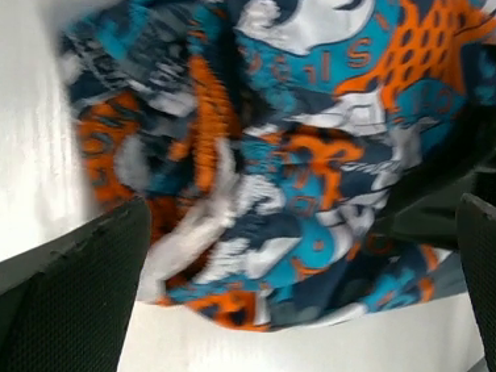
State the lateral offset of the printed cloth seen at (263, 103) with respect to the gripper tips. Report lengths in inches. Leave out the unit. Use signs: + is right. -0.7
If we only count the gripper's forward direction, how far is the printed cloth from the fingertips? Report lengths in inches. Leave out the unit. 3.5
